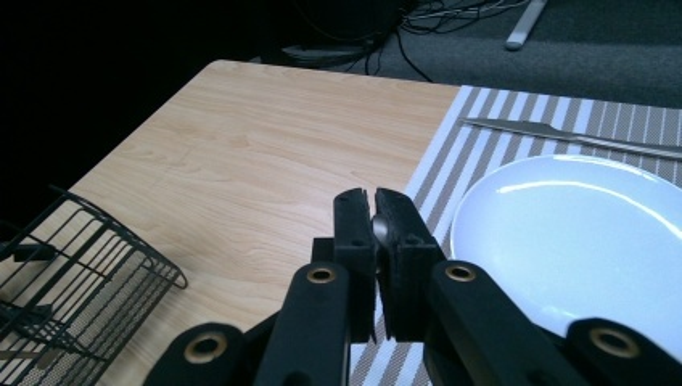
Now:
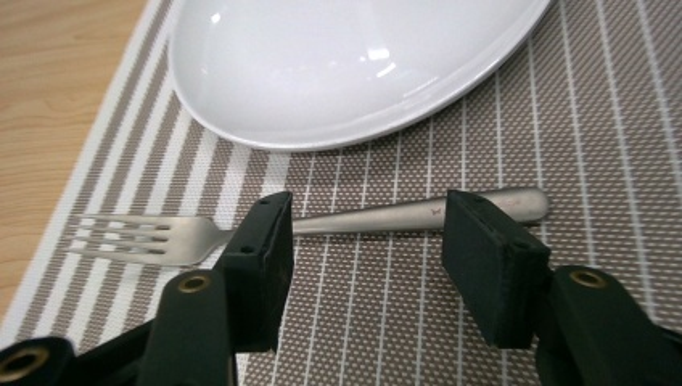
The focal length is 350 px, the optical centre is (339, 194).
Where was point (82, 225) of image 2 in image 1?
hidden
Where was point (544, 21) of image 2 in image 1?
out of view
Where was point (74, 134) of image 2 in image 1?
hidden
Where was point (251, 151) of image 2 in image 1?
hidden
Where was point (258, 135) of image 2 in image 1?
hidden
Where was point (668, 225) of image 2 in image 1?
out of view
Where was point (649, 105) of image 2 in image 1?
out of view
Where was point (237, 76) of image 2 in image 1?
[492, 275]
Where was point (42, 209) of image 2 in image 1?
hidden
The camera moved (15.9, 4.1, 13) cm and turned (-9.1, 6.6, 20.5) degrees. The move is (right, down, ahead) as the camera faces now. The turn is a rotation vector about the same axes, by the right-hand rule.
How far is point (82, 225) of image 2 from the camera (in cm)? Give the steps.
Same point in image 1: hidden, so can't triangulate
Depth ≈ 18.9 cm
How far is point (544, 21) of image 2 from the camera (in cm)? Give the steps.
Same point in image 1: out of view, so can't triangulate
Depth ≈ 14.7 cm
